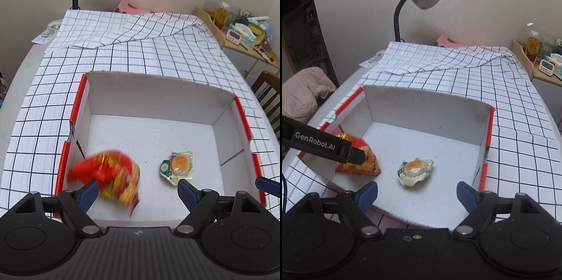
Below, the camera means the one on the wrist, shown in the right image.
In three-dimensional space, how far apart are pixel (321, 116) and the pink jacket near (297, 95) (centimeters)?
54.1 cm
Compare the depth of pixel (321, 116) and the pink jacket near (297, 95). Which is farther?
the pink jacket near (297, 95)
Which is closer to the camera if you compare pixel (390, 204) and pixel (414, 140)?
pixel (390, 204)
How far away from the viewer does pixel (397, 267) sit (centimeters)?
3.7 cm
